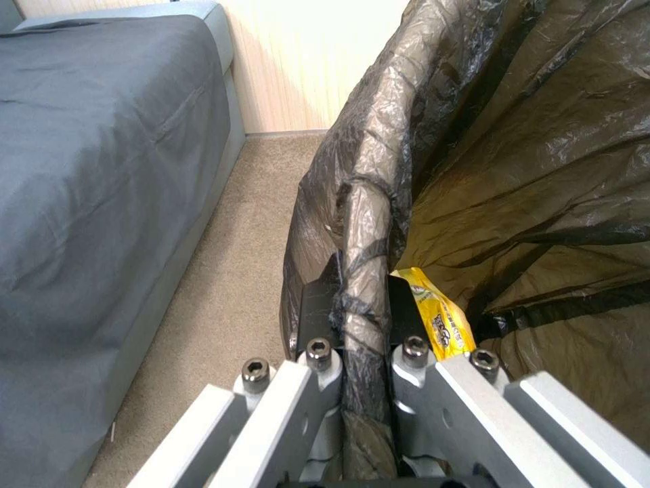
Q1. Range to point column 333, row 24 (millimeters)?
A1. Point column 333, row 24 sits 806 millimeters from the camera.

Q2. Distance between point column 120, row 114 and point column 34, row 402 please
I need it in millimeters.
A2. Measured point to point, point column 120, row 114 and point column 34, row 402 are 304 millimeters apart.

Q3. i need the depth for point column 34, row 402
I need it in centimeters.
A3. Looking through the camera, point column 34, row 402 is about 32.9 centimeters away.

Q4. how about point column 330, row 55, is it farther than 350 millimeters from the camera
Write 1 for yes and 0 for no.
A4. 1

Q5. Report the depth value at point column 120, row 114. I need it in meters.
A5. Measured from the camera, point column 120, row 114 is 0.482 meters away.

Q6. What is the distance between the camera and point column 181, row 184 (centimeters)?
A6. The z-distance from the camera to point column 181, row 184 is 59.4 centimeters.

